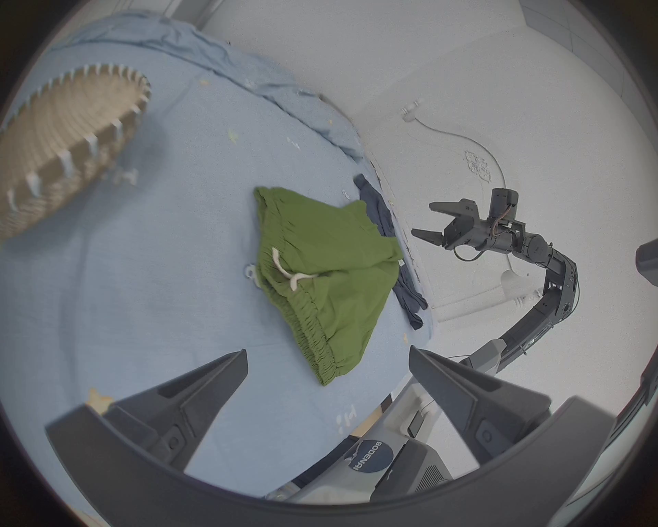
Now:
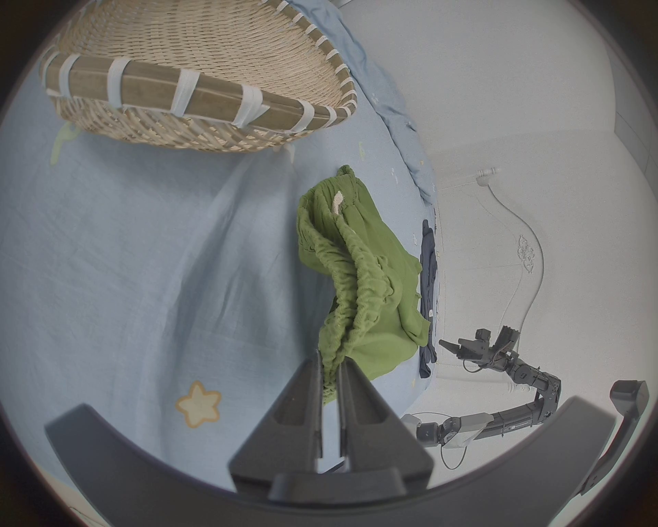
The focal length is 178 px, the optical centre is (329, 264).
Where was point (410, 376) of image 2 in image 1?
[399, 332]
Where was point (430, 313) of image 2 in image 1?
[400, 262]
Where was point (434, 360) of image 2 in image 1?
[425, 306]
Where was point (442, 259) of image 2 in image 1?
[397, 205]
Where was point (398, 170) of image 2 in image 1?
[298, 137]
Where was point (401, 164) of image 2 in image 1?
[305, 130]
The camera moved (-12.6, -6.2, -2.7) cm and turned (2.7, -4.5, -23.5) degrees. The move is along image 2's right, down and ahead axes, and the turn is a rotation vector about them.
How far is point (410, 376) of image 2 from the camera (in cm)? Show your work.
Match in image 1: (399, 332)
Lens distortion: too large to triangulate
Depth by eye ~ 46.2 cm
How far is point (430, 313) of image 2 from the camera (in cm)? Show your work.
Match in image 1: (400, 262)
Lens distortion: too large to triangulate
Depth by eye ~ 68.0 cm
